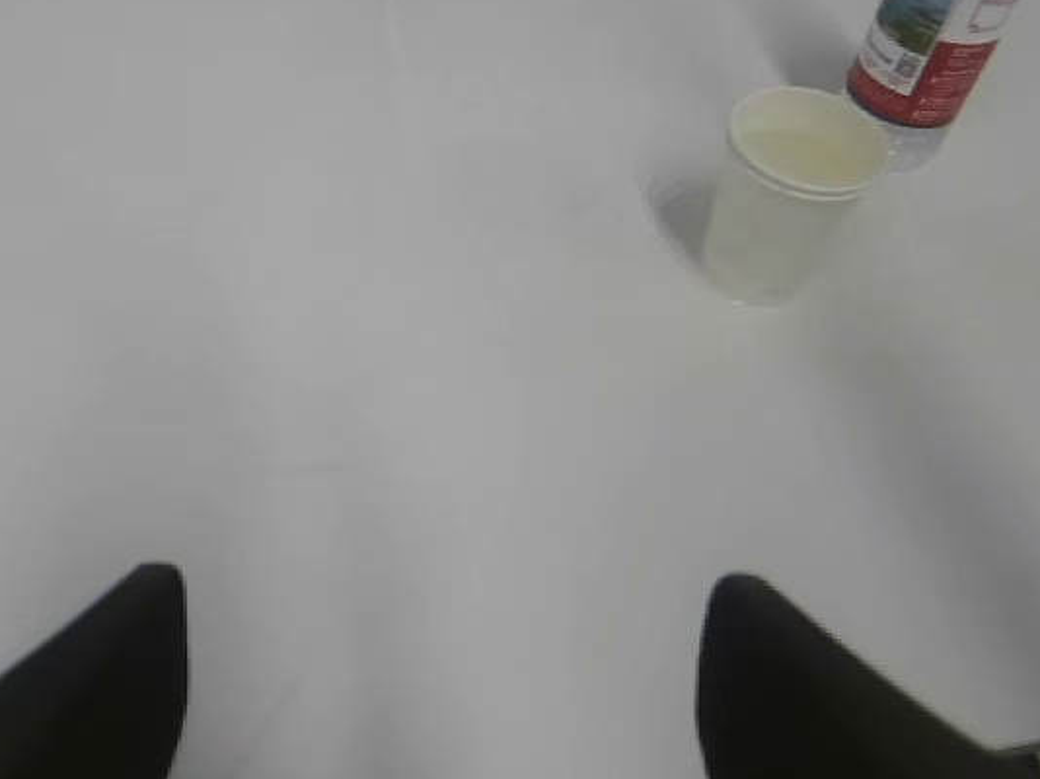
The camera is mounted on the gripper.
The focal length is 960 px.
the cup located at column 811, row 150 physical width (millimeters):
56
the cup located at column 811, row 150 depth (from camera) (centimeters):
42.5
